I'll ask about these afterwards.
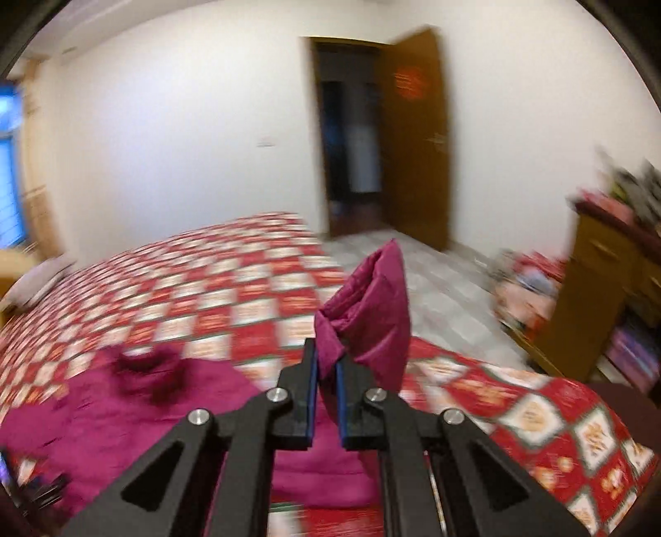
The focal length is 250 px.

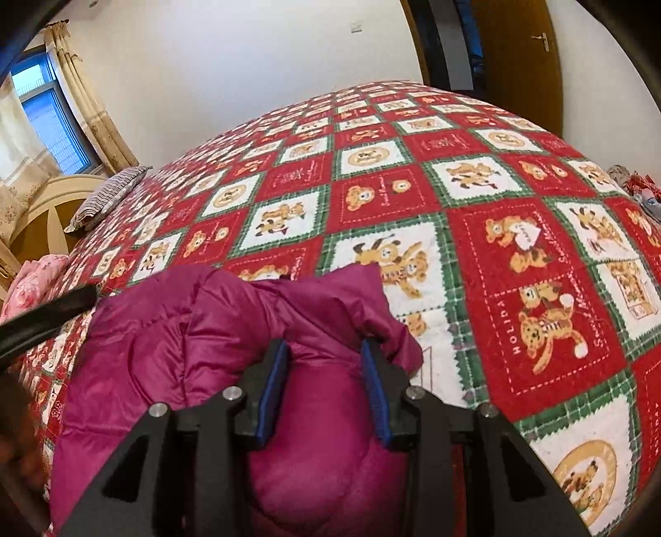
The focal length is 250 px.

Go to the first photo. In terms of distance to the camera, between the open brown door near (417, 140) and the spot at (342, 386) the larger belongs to the open brown door near (417, 140).
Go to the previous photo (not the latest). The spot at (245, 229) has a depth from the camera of 1.13 metres.
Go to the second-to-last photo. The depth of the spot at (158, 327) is 0.50 metres.
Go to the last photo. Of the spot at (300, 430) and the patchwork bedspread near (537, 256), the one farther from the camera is the patchwork bedspread near (537, 256).
